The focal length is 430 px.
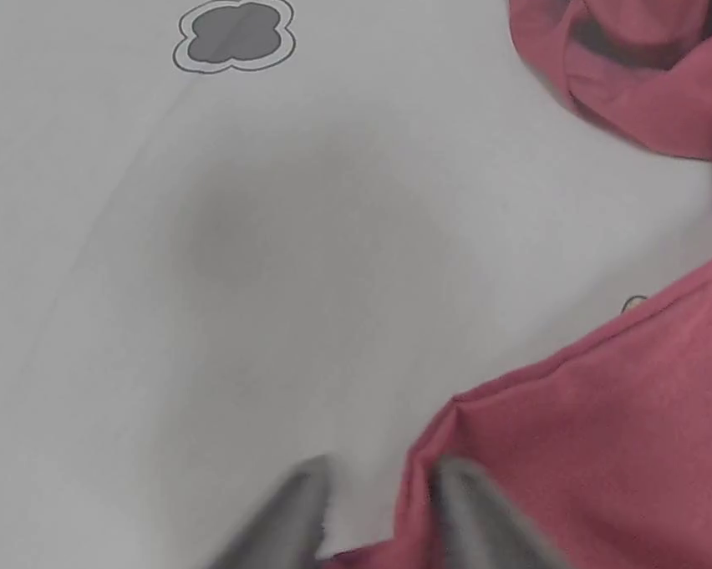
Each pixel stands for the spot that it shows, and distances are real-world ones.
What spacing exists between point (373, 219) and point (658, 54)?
3.84 inches

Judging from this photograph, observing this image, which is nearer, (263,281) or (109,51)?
(263,281)

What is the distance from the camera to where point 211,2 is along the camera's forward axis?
0.144 m

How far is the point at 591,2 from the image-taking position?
0.337 ft

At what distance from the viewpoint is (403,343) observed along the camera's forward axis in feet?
0.331

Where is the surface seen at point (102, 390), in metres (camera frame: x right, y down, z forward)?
(-0.062, 0.027, 0.097)

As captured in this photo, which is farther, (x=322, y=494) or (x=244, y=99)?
(x=244, y=99)

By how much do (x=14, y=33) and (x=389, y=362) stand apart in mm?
211

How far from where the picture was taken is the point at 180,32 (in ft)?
0.454

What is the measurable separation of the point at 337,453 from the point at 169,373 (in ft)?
0.142

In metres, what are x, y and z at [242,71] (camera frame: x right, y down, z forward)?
(-0.038, -0.069, 0.130)

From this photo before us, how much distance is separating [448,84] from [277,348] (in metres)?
0.095

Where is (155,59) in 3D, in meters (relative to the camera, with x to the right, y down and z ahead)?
(-0.072, -0.078, 0.134)

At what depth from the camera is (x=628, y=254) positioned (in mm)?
107

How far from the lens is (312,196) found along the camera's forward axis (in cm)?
11.4

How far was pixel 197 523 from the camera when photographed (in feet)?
0.287

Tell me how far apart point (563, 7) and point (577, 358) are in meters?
0.115

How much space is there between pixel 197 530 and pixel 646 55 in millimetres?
171

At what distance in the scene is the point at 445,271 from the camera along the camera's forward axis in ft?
0.350

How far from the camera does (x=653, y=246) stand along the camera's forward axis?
10.8 cm

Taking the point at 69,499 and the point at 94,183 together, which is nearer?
the point at 69,499
